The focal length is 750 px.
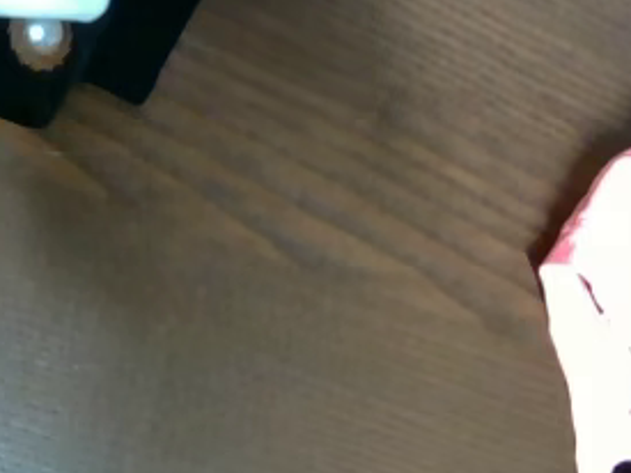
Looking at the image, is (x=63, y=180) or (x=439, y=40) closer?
(x=63, y=180)

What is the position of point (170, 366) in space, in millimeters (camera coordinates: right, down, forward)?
(-54, 48, 273)

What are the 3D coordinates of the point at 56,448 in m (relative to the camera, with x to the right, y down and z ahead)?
(-0.093, 0.076, 0.257)

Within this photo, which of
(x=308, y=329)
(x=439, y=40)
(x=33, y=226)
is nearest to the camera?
(x=33, y=226)

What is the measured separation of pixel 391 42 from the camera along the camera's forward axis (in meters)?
0.317

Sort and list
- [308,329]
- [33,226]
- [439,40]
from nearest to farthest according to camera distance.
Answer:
[33,226] → [308,329] → [439,40]

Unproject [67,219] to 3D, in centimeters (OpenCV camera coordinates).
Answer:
(-9.1, -0.6, 26.5)

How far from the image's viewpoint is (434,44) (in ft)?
1.062

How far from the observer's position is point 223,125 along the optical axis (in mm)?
289

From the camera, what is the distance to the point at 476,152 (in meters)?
0.325

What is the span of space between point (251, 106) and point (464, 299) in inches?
4.64

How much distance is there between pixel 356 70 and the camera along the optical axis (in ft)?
1.018

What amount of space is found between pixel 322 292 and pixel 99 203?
9.3 centimetres

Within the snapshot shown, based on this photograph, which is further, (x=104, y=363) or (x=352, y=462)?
(x=352, y=462)

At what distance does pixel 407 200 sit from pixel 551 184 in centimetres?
6.9

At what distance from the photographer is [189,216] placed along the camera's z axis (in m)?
0.280

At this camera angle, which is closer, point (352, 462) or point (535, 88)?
point (352, 462)

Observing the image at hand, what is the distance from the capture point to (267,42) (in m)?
0.298

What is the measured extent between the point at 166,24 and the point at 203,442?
0.159 m

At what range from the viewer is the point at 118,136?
0.899ft

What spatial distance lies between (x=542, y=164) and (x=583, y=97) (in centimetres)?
3.9

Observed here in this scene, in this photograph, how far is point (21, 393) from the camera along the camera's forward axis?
254 mm
